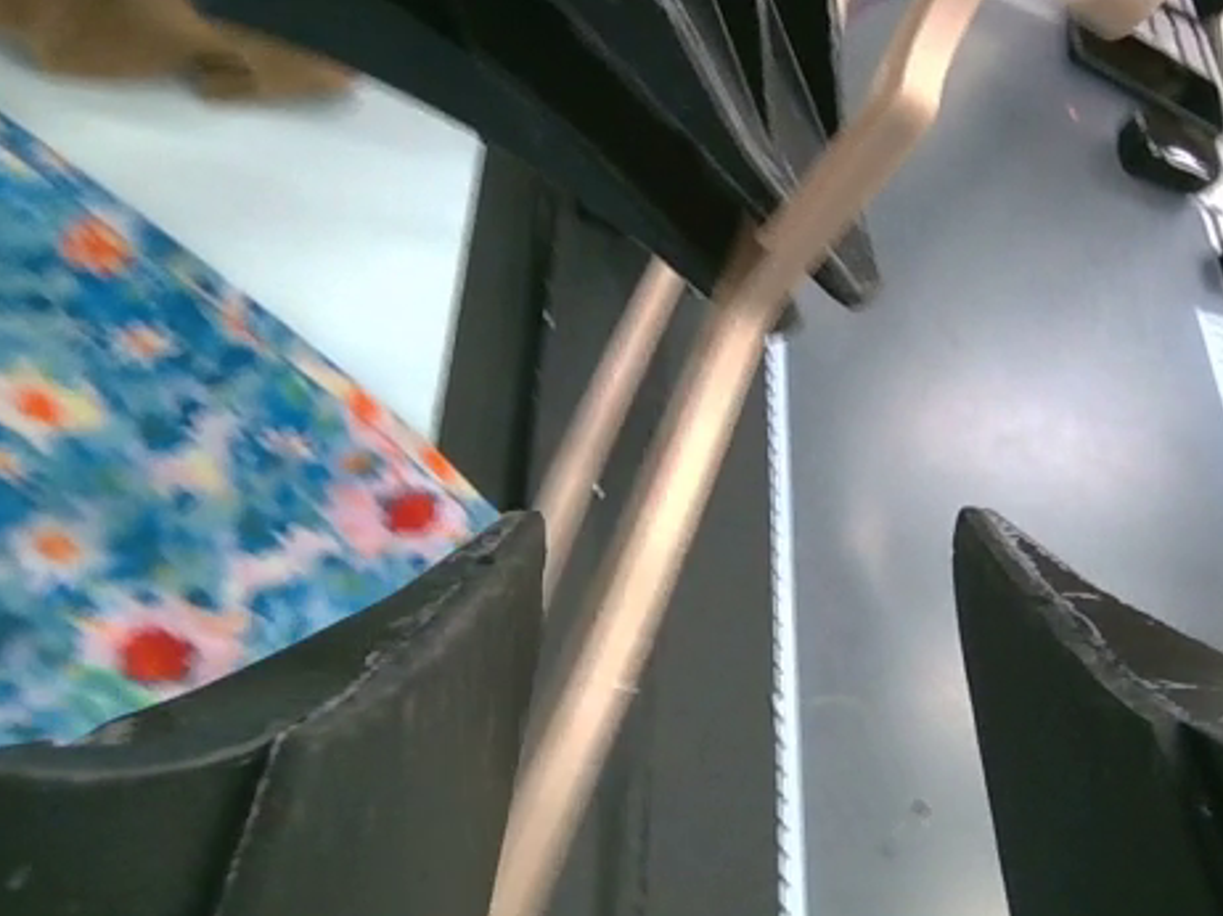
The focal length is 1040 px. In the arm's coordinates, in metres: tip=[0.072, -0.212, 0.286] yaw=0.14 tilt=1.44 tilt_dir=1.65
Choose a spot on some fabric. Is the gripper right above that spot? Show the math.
Fabric: at (154, 491)
Where the gripper would land: (423, 837)
Error right in the image ≈ -0.117 m
Error up in the image ≈ 0.112 m
Image right, in the arm's axes = (cos(yaw), sin(yaw)) = (cos(0.14), sin(0.14)) = (0.990, 0.140)
Image up, in the arm's axes = (-sin(yaw), cos(yaw)) = (-0.140, 0.990)
Move = error right × image right + error up × image up = -0.117 × (0.990, 0.140) + 0.112 × (-0.140, 0.990) = (-0.132, 0.095) m
New position = tip + move = (0.072, -0.212) + (-0.132, 0.095) = (-0.060, -0.117) m
Distance to move = √((-0.132)² + 0.095²) = 0.163 m
Lined up (within 0.02 m)? 0.163 ≥ 0.02, so no
